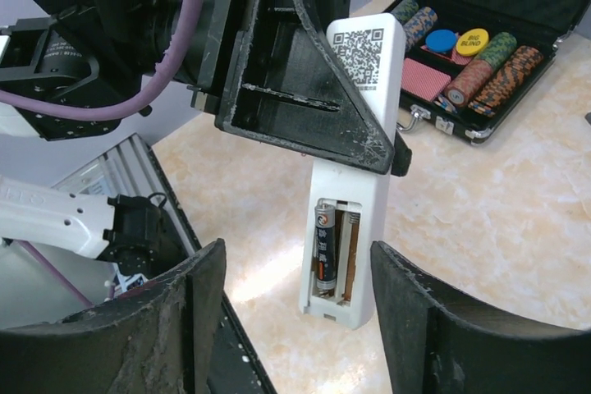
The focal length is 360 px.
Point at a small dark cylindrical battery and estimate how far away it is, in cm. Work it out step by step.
Pixel: (325, 211)
Endpoints: (325, 203), (326, 290)
Apparent span = √((326 − 325)² + (290 − 203)²) = 87 px
Physical span ≈ 4.3 cm
Distance from the camera = focal length × physical span / apparent span = 360 × 4.3 / 87 = 17.8 cm
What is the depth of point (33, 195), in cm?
37.9
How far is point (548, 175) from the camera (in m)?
0.484
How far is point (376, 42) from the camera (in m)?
0.160
